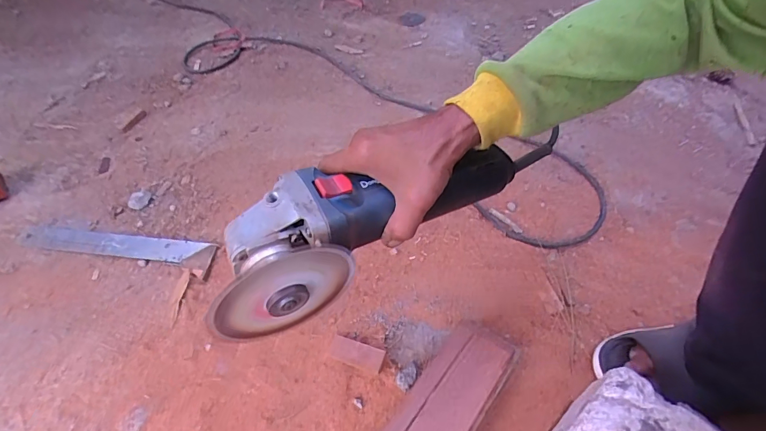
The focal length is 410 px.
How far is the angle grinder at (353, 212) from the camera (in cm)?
35.3
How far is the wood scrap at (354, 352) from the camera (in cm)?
48.2
